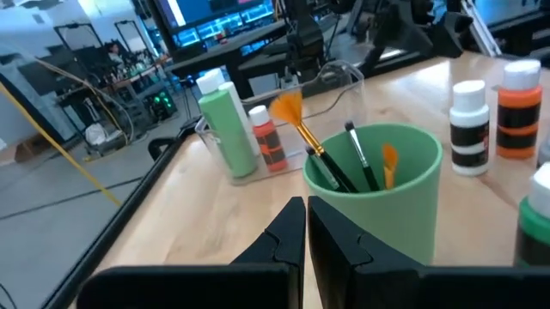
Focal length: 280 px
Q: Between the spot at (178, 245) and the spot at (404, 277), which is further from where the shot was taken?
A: The spot at (178, 245).
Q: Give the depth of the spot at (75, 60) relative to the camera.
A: Approximately 420.5 cm.
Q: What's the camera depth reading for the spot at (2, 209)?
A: Approximately 358.4 cm.
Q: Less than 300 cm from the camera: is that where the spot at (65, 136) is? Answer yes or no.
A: No.
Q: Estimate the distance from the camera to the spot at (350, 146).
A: Approximately 21.8 cm.
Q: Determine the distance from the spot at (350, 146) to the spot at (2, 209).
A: Approximately 500.1 cm.
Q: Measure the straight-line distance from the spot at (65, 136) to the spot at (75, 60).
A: Approximately 141.5 cm.
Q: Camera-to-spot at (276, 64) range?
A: Approximately 107.4 cm.
